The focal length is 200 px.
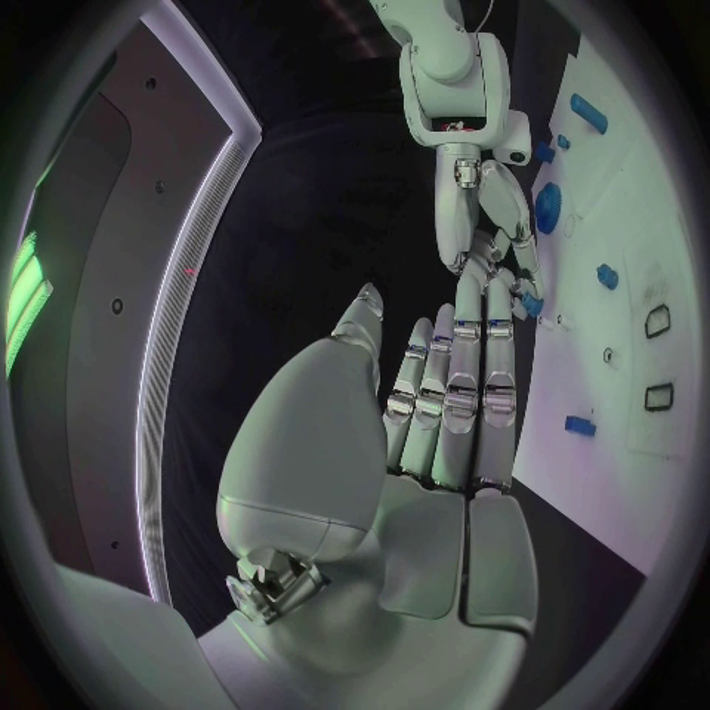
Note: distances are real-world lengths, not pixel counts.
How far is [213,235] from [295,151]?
66.3 cm

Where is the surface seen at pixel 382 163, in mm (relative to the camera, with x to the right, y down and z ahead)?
(101, -653, 704)

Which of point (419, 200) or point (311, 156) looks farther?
point (311, 156)

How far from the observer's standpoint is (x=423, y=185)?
2.078 feet

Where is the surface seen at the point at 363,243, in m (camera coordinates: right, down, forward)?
(0.016, -0.314, 0.664)

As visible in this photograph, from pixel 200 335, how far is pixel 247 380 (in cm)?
45.7

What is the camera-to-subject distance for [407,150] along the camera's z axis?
26.89 inches

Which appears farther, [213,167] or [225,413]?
[213,167]

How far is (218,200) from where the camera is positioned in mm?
1036

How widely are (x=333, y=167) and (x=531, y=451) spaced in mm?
1040

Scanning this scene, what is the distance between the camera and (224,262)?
90.3 cm

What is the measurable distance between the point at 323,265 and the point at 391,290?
263 millimetres

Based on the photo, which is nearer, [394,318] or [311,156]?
[394,318]

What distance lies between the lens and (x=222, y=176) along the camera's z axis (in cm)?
102.8

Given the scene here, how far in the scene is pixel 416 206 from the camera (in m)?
0.628

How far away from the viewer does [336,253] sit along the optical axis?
0.688m

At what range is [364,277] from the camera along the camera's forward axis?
0.643 metres

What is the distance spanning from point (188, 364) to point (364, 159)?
1.215m

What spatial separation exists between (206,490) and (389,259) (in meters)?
1.106

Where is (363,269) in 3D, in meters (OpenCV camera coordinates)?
(0.016, -0.228, 0.647)

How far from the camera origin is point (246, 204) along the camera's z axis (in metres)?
0.945
